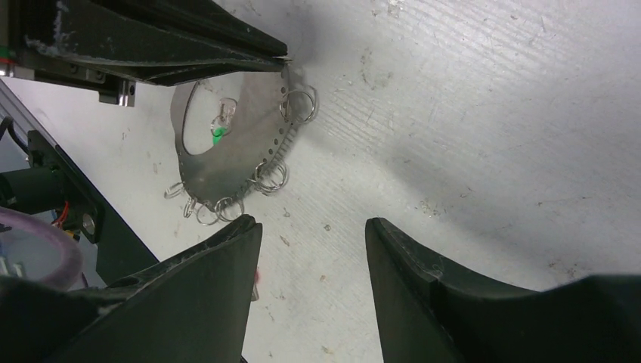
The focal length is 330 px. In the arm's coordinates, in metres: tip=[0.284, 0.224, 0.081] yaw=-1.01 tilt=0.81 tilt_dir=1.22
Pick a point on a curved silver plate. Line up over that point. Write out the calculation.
Curved silver plate: at (217, 170)
Spot straight below the gripper: (376, 183)
Offset right in the picture ≈ -0.150 m
Offset up in the picture ≈ -0.011 m, after correcting for the viewing angle (in raw pixels, the point is above the landing spot)
Picture right, in the arm's axes = (cos(yaw), sin(yaw)) = (cos(-1.01), sin(-1.01)) = (0.532, -0.847)
Picture up, in the arm's axes = (-sin(yaw), cos(yaw)) = (0.847, 0.532)
Move = offset right × picture right + offset up × picture up = -0.150 × (0.532, -0.847) + (-0.011) × (0.847, 0.532) = (-0.089, 0.121) m
Target = tip + move = (0.284, 0.224) + (-0.089, 0.121) = (0.195, 0.345) m
Length of the move = √((-0.089)² + 0.121²) = 0.150 m
Already lined up (within 0.02 m)? 0.150 ≥ 0.02, so no
